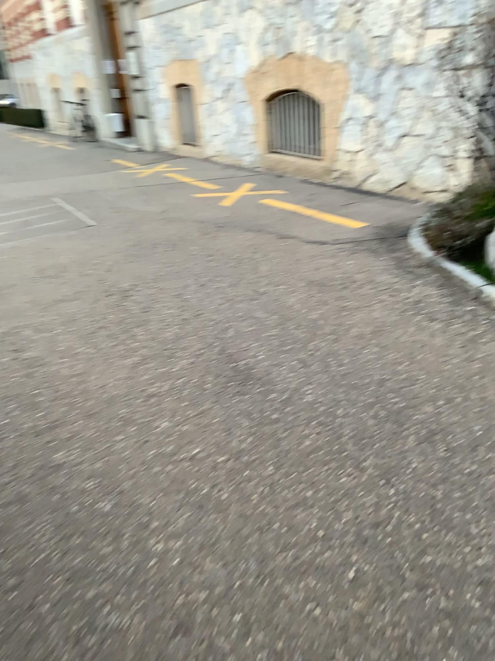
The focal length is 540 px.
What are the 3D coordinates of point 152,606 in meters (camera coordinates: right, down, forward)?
(-0.26, 0.79, 1.53)

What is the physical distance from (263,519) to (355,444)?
1.64ft

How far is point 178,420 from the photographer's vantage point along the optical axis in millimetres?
2354

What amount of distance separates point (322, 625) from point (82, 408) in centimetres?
153

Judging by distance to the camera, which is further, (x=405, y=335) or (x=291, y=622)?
(x=405, y=335)

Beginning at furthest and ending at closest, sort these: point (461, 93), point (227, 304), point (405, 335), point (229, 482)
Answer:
1. point (461, 93)
2. point (227, 304)
3. point (405, 335)
4. point (229, 482)

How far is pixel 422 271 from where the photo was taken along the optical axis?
3586 mm

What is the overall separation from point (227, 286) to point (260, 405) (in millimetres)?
1518

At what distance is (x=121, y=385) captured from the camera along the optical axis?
8.86 feet

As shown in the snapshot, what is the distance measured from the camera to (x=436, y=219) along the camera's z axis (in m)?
3.71

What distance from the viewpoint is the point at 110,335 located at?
10.7ft

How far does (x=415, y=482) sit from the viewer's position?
1.85 m

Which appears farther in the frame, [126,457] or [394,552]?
[126,457]

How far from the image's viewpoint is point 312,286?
358 cm

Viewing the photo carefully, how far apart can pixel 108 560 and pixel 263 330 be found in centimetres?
163

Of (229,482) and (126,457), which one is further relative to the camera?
(126,457)

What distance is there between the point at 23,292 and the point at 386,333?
2827 millimetres

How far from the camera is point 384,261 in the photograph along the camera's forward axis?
3.87 m

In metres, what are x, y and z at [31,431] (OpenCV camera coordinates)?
(-0.96, 0.48, 2.43)

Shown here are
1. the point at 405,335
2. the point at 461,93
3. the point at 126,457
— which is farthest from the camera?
the point at 461,93

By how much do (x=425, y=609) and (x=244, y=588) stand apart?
0.49 m

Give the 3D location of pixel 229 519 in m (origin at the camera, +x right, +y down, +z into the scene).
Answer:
(-0.06, 0.64, 1.80)

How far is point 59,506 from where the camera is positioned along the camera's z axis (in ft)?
6.40
